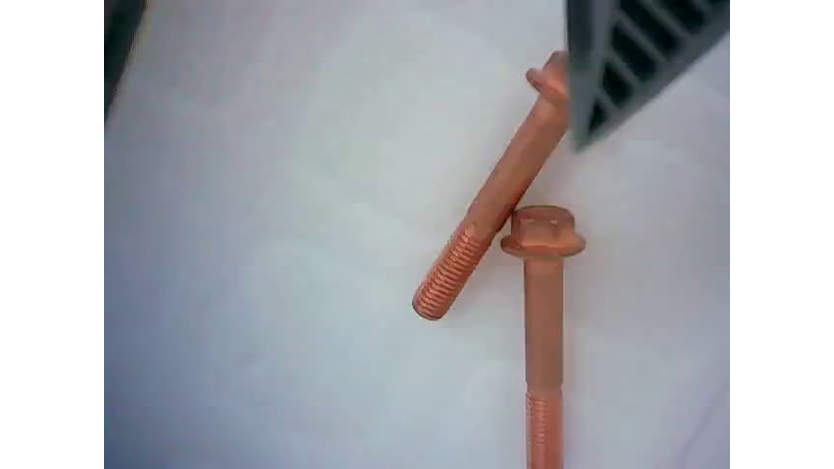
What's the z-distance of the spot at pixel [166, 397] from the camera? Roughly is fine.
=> 8 inches
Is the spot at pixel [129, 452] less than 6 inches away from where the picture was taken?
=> nope
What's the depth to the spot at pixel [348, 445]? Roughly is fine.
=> 8 inches
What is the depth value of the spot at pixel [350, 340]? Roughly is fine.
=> 9 inches
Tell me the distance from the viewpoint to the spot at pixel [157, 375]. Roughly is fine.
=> 8 inches
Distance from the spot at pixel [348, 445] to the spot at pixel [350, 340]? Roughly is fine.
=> 2 inches
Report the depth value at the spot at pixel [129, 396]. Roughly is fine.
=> 8 inches
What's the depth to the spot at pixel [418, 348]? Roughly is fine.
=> 9 inches
